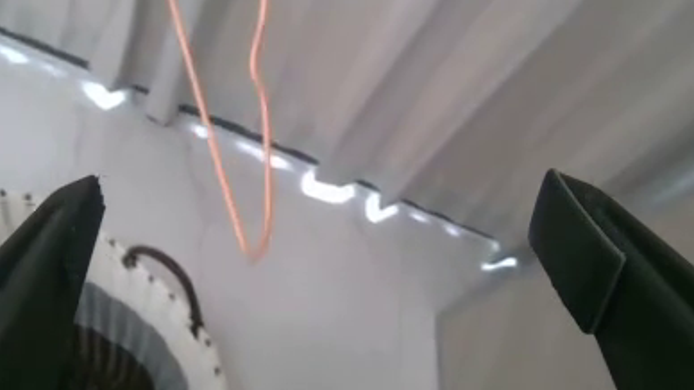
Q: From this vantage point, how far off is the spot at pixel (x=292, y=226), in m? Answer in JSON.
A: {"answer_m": 1.5}
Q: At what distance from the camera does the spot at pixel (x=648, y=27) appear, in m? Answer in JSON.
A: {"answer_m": 1.3}
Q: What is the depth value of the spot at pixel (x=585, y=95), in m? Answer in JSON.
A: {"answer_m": 1.4}
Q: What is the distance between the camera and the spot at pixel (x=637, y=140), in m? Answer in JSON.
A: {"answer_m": 1.5}
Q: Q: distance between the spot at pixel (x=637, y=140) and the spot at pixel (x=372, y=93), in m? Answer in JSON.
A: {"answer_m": 0.6}
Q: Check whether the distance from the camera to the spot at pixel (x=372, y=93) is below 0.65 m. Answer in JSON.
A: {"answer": false}
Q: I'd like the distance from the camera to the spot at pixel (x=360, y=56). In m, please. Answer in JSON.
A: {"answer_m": 1.4}
